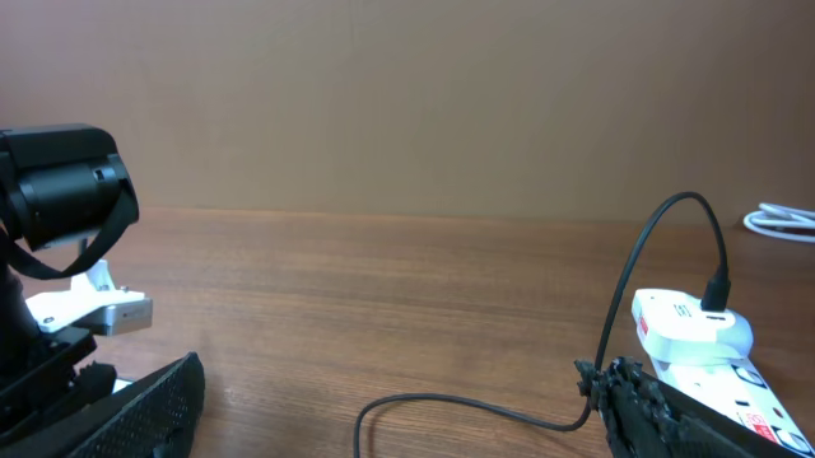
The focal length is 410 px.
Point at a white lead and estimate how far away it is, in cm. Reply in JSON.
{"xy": [783, 219], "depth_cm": 54.0}
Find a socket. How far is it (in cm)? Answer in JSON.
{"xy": [694, 333], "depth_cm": 29.5}
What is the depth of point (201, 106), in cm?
65.3
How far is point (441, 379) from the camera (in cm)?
33.6
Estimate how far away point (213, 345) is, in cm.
39.0
